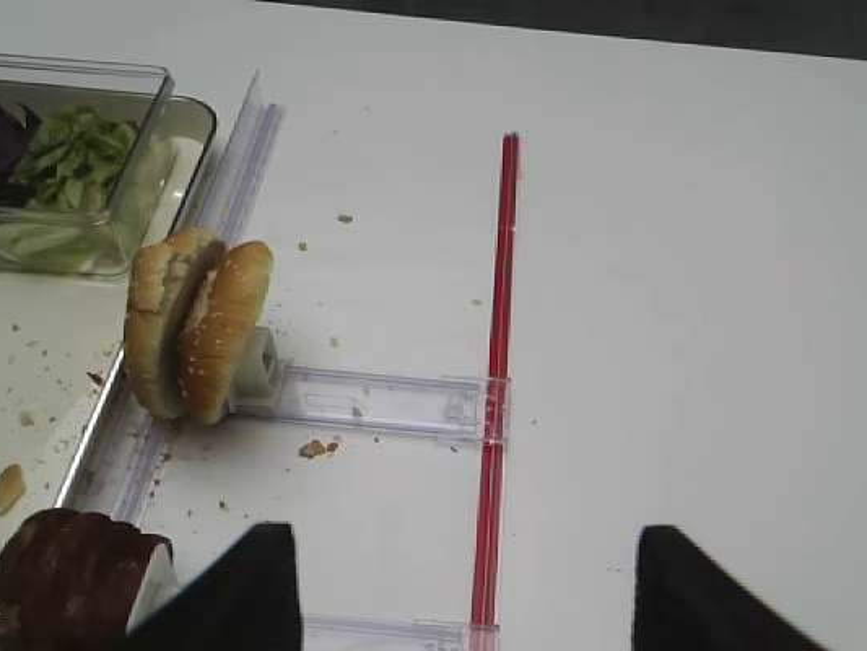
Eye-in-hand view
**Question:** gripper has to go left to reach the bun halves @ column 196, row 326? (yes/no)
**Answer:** yes

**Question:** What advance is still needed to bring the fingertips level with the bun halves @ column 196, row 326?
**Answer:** Looks like 22.3 cm.

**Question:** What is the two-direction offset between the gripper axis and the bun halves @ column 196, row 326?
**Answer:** Go 11.4 cm to the left and 3.5 cm down.

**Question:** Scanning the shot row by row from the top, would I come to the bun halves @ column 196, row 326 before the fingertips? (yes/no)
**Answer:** Yes.

